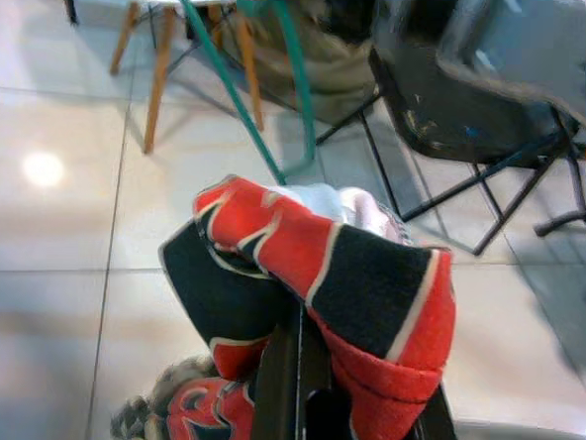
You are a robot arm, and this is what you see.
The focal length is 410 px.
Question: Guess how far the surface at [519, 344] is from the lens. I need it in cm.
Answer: 91.7 cm.

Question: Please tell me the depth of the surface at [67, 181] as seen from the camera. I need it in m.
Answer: 0.923 m.

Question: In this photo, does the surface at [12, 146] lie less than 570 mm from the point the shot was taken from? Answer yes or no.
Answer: No.

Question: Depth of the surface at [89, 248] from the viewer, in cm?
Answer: 86.4 cm.

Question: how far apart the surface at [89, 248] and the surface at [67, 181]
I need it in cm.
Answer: 17.7 cm.

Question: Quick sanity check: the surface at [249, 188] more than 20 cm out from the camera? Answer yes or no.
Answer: No.

